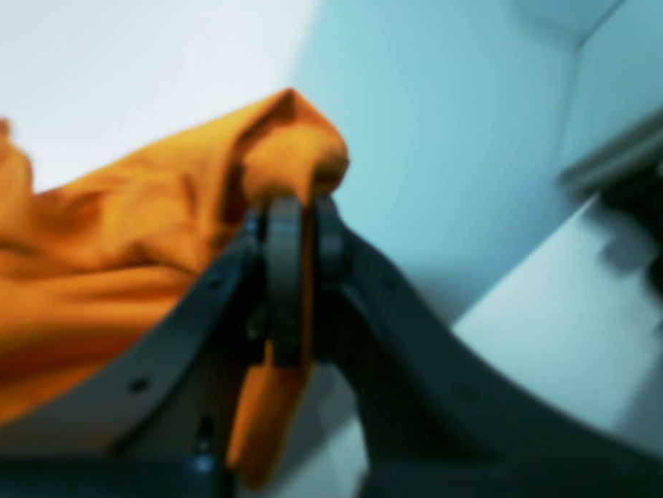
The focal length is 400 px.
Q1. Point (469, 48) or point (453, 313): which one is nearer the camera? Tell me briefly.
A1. Point (453, 313) is in front.

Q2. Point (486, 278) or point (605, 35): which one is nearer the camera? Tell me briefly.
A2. Point (486, 278) is in front.

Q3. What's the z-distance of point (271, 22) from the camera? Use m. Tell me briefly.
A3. It's about 0.247 meters away.

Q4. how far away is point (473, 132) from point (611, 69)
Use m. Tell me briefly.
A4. Roughly 0.090 meters.

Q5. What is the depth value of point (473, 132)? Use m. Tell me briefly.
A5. 0.261 meters or so.

